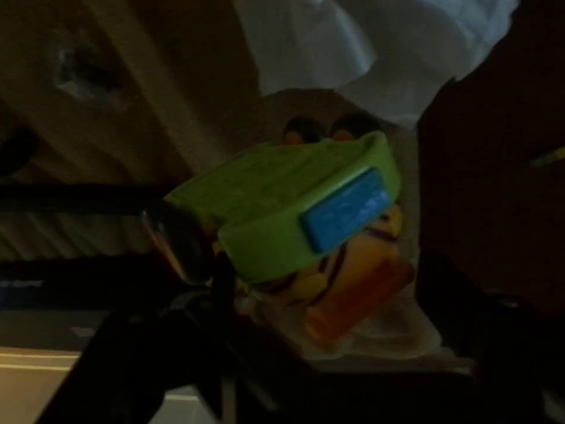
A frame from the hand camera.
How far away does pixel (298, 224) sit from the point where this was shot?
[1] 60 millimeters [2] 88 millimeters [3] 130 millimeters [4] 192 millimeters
[3]
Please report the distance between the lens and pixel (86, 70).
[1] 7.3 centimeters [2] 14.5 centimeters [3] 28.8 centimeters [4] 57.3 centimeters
[3]
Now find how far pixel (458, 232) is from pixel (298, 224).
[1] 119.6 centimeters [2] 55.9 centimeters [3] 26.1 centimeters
[3]
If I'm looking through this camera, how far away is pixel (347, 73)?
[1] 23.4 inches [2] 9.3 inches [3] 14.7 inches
[2]
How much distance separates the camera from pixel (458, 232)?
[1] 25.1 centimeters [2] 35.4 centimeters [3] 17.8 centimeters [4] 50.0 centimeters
[2]
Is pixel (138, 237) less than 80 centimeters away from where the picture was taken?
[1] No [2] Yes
[2]
